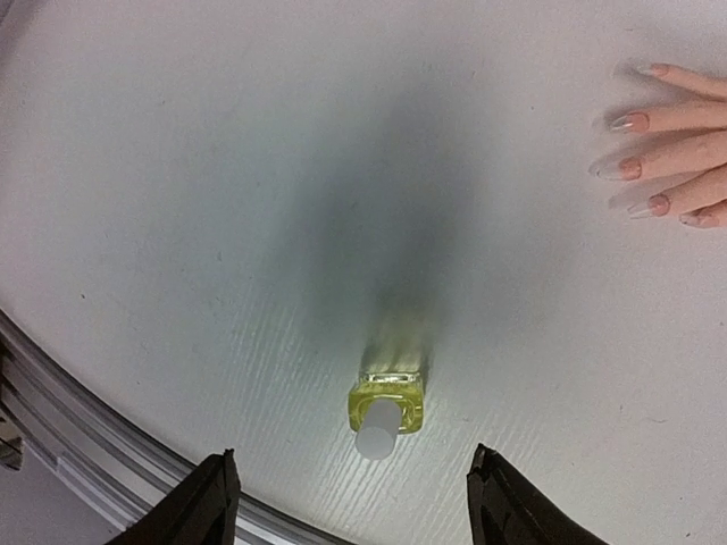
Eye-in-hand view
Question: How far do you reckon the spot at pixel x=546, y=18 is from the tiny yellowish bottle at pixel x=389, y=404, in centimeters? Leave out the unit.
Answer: 22.4

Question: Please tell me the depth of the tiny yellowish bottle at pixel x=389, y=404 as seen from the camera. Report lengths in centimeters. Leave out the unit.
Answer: 16.1

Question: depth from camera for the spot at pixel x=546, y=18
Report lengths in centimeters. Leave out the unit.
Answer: 17.3

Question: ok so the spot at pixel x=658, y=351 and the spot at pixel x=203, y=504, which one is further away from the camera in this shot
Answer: spot at pixel x=658, y=351

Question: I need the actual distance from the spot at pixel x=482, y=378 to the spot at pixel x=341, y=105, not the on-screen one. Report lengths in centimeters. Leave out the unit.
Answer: 15.8

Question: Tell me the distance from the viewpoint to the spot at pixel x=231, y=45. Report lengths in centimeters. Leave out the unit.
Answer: 19.8

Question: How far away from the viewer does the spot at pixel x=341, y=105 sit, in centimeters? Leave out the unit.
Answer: 19.1

